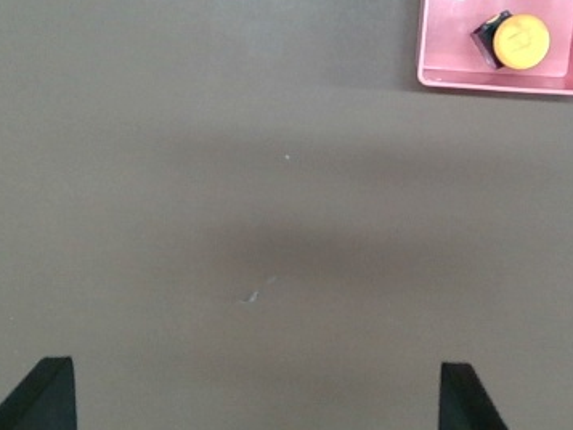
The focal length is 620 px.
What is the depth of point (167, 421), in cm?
59.3
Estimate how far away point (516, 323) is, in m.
0.563
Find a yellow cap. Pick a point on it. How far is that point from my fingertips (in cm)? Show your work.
Where the fingertips would meet: at (263, 377), depth ≈ 16.4 cm
Yellow cap: at (519, 44), depth ≈ 44.2 cm
Forward = object depth - fingertip depth = 44.2 - 16.4 = 27.8 cm
Right of the fingertips ≈ 16.4 cm
Down from the fingertips ≈ -13.6 cm
Total distance = √(forward² + right² + down²) = √(27.8² + 16.4² + (-13.6)²) = 35.0 cm
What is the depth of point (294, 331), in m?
0.572
